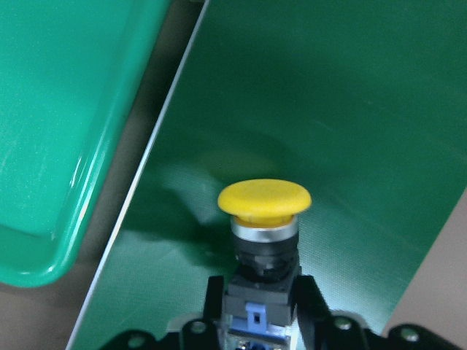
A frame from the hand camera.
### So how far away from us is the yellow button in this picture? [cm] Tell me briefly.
Along the camera's viewing axis, the yellow button is 13.3 cm out.

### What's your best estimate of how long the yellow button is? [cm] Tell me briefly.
Tip to tip, the yellow button measures about 3.8 cm.

